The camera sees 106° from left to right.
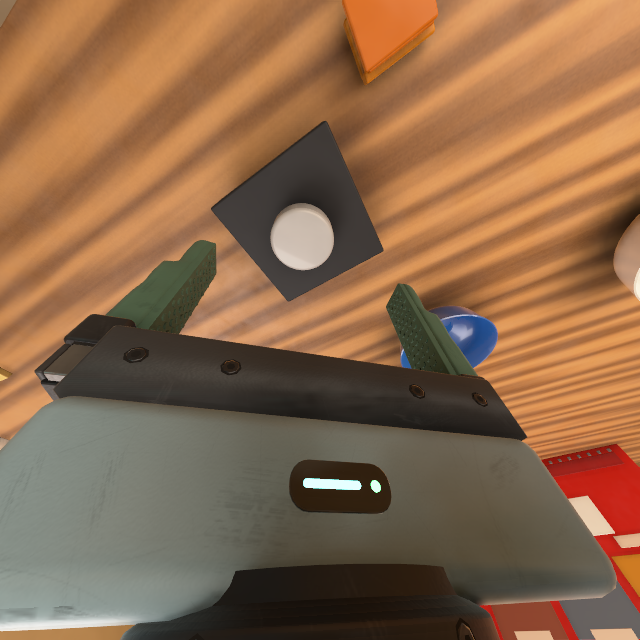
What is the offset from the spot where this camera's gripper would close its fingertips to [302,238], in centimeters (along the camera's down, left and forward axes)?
(-4.9, 1.0, 7.3)

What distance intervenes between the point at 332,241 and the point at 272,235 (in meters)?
0.056

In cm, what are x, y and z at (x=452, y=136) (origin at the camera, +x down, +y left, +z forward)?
(-19.2, -13.8, 25.1)

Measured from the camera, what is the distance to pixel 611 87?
23.2 cm

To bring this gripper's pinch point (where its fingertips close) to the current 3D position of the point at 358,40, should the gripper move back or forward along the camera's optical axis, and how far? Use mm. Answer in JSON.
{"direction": "forward", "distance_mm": 38}

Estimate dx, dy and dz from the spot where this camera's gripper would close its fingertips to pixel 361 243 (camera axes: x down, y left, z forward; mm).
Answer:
(-56, -51, 109)

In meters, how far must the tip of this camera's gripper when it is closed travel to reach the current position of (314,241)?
0.088

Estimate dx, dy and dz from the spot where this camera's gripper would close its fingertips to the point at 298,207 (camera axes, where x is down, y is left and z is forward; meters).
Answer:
(-0.072, 0.012, 0.059)

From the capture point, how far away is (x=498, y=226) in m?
0.313

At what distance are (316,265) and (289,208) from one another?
0.188ft

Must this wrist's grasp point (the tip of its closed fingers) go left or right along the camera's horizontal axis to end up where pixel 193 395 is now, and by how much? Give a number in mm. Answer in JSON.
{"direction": "left", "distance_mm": 20}

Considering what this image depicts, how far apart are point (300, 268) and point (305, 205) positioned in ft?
0.189

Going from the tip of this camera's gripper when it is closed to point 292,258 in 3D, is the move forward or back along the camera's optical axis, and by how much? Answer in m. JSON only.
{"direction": "forward", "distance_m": 0.085}

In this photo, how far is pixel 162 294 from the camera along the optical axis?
0.090m

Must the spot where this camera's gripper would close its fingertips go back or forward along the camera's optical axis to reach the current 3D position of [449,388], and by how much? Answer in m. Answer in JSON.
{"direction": "back", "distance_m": 0.079}

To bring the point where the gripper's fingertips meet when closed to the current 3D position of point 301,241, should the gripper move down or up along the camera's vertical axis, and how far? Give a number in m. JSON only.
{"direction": "up", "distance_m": 0.047}

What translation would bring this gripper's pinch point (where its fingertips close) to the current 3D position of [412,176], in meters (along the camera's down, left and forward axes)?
(-0.137, -0.111, 0.123)

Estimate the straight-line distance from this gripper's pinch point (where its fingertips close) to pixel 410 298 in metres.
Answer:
0.062

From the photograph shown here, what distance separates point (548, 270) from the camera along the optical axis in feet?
1.171

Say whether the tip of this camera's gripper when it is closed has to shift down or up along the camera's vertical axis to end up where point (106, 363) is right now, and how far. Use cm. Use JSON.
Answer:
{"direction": "down", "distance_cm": 3.5}
